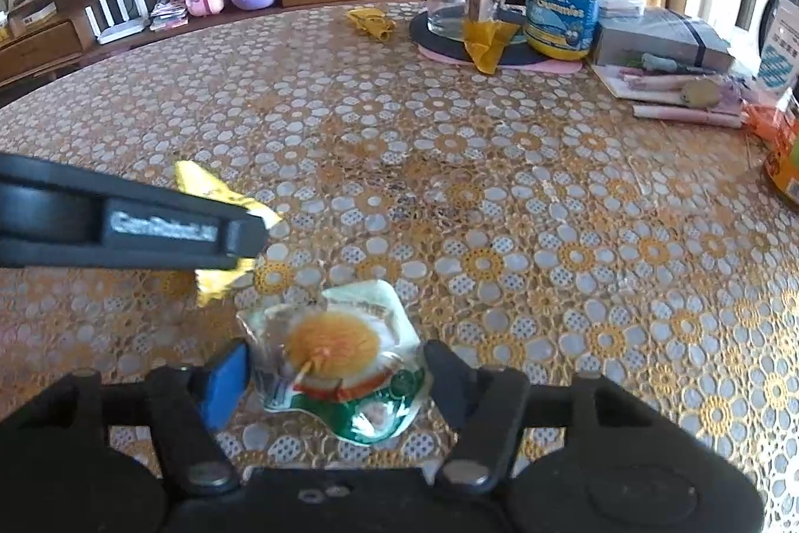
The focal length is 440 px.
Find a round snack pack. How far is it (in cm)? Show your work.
Location: (343, 360)
Endpoints: (321, 300), (359, 444)
Apparent span = √((359 − 321)² + (444 − 300)²) = 149 px
Physical span ≈ 4.6 cm
Depth = focal length × physical span ÷ apparent span = 440 × 4.6 ÷ 149 = 13.6 cm
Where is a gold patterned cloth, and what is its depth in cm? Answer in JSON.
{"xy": [552, 233], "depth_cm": 20.0}
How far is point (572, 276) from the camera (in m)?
0.18
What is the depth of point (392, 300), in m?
0.14
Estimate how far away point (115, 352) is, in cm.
18.4
